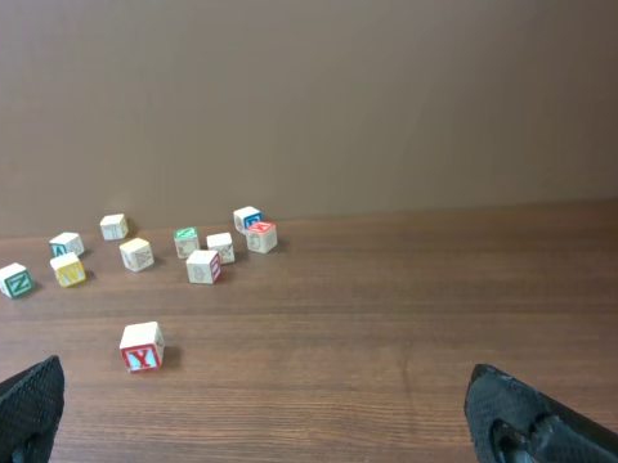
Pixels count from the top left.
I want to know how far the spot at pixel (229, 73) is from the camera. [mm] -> 545 mm.
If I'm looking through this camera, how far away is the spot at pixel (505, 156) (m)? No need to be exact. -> It's about 0.61 m away.
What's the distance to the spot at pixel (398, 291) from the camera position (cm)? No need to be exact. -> 45 cm from the camera.
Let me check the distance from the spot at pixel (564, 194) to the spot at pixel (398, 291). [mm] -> That's roughly 343 mm.
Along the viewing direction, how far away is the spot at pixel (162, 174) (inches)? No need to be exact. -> 24 in, roughly.
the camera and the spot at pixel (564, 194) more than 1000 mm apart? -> No
